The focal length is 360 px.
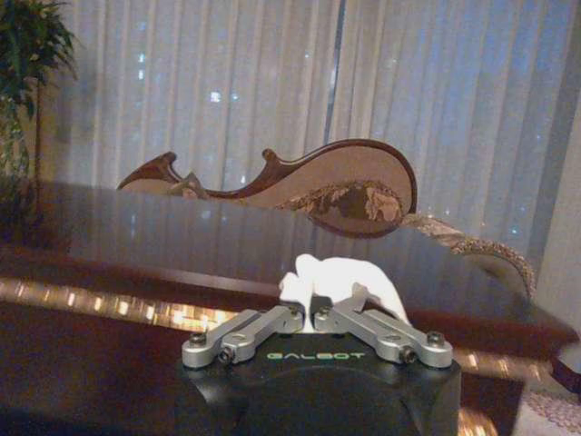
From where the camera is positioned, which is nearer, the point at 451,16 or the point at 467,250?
the point at 467,250

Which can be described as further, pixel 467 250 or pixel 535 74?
pixel 535 74

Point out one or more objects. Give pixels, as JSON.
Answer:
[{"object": "white paper scrap", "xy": [340, 277]}]

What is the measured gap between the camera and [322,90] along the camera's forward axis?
2.48 meters

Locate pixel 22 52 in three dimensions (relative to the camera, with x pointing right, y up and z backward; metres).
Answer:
(-1.359, 0.865, -1.811)

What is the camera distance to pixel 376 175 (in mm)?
1872

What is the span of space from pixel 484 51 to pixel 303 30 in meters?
1.24

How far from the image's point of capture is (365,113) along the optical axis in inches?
98.35

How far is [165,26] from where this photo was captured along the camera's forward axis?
251.4 cm

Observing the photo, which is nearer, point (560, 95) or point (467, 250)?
point (467, 250)

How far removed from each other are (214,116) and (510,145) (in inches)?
81.80

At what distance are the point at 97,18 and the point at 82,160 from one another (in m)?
1.03

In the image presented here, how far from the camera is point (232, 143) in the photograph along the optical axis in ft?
8.49

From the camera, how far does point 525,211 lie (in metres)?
2.45

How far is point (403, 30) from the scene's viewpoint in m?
2.42

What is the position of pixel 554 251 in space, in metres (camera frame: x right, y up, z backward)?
(1.476, -0.170, -1.941)

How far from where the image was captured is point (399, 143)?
2.50 m

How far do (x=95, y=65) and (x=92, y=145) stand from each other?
1.915 feet
